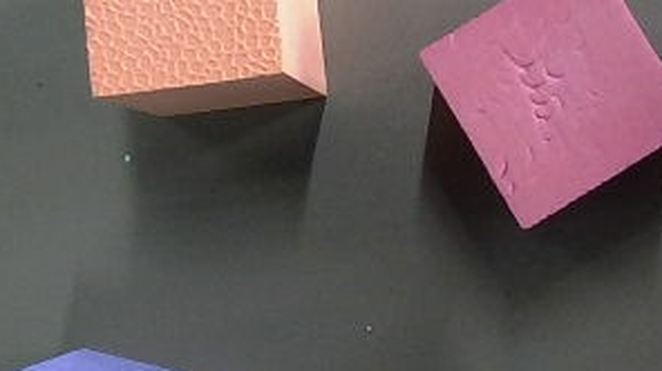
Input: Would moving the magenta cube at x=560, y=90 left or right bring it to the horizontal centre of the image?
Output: left
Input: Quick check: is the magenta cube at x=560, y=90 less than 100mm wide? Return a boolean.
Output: true
